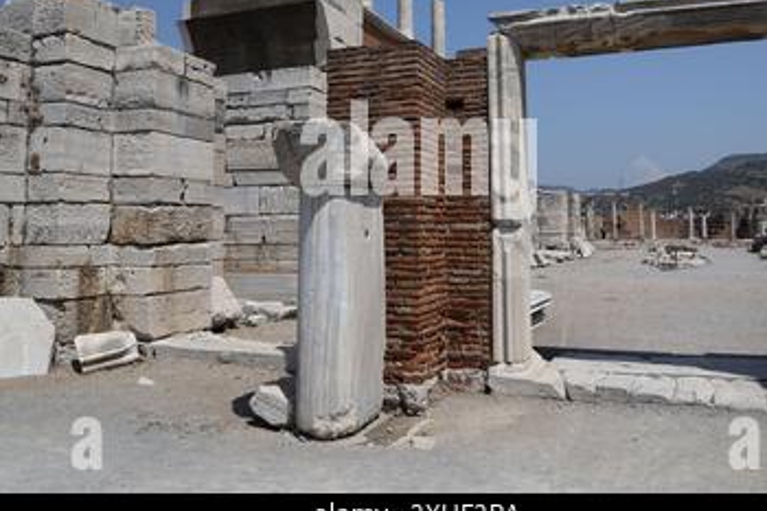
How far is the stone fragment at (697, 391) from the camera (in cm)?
515.8
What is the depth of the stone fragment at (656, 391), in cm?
515.6
